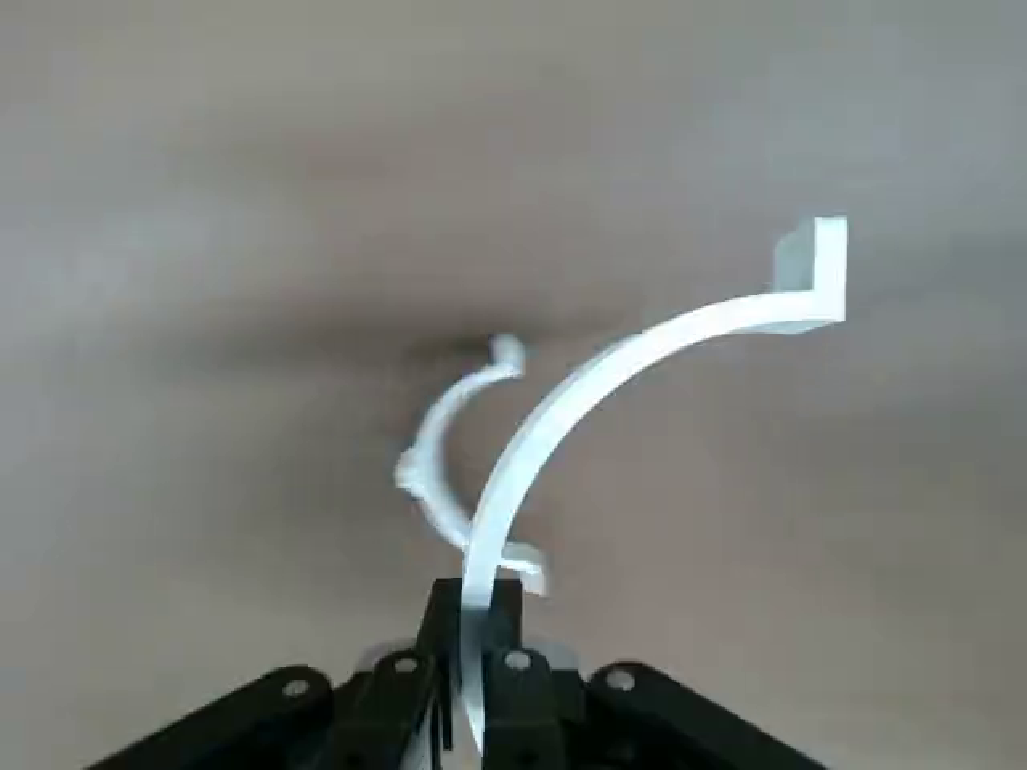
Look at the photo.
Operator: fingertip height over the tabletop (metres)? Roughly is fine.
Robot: To bring its tips level with the tabletop, the hand must descend 0.20 meters.
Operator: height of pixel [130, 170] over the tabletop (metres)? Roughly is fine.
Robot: Pixel [130, 170] is 0.00 meters above the tabletop.
